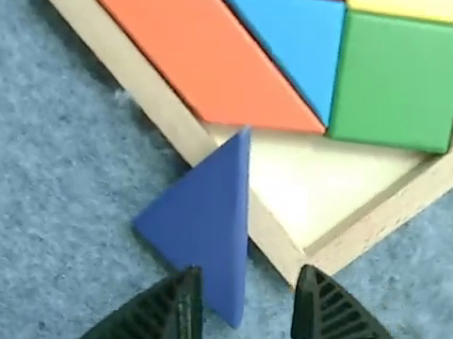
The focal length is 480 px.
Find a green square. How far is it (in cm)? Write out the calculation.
Pixel: (402, 65)
Edge pixels: (390, 145), (409, 20)
Span in the image = √((409 − 390)² + (145 − 20)²) = 126 px
True span ≈ 3.4 cm
Depth = focal length × true span / span in the image = 480 × 3.4 / 126 = 13.0 cm
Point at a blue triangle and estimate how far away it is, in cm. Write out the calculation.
Pixel: (297, 28)
Edge pixels: (271, 58), (341, 1)
Span in the image = √((341 − 271)² + (58 − 1)²) = 90 px
True span ≈ 2.4 cm
Depth = focal length × true span / span in the image = 480 × 2.4 / 90 = 12.8 cm
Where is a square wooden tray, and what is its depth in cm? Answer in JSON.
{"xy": [319, 216], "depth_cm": 14.9}
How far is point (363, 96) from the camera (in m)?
0.134
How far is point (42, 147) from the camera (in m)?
0.145
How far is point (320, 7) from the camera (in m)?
0.129
